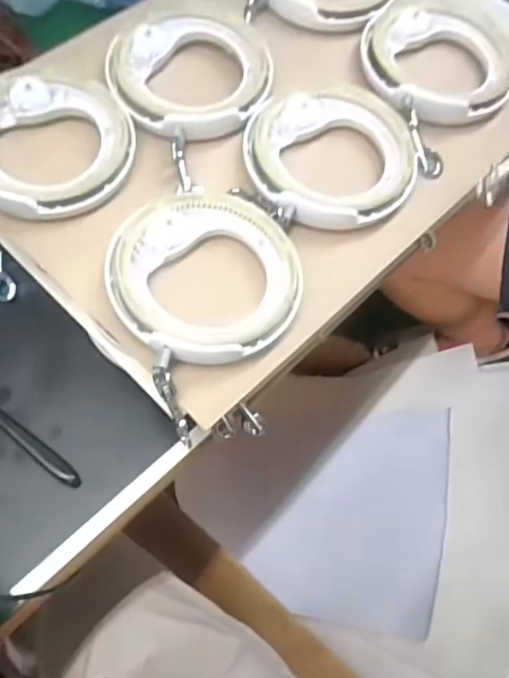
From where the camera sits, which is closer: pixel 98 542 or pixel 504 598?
pixel 98 542

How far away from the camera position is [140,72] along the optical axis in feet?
1.58

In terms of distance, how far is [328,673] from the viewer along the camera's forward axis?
707 millimetres

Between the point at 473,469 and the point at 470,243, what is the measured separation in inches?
12.10

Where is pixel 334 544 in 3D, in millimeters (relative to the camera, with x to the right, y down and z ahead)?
(126, 331, 881)

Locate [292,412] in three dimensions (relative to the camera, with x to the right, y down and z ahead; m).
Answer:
(0.063, 0.130, 0.963)

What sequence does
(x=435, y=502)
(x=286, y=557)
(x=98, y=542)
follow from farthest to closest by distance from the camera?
1. (x=286, y=557)
2. (x=435, y=502)
3. (x=98, y=542)

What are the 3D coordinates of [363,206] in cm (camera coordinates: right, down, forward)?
(7.9, -9.5, 44.1)

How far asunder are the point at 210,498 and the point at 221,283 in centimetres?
60.4

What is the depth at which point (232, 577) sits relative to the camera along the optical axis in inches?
29.73

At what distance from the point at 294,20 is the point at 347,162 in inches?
6.19

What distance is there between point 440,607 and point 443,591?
0.070 feet

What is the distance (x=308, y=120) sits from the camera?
475mm

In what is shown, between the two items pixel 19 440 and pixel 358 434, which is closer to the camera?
pixel 19 440

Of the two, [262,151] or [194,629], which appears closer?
[262,151]

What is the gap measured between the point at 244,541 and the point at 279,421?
0.697ft

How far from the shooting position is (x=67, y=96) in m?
0.46

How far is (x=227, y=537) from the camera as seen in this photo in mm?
924

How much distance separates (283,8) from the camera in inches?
21.14

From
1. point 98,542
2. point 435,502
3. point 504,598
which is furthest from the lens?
point 435,502

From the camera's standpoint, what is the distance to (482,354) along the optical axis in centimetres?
107.1

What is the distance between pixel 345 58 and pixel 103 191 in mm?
261

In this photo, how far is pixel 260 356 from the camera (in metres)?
0.39
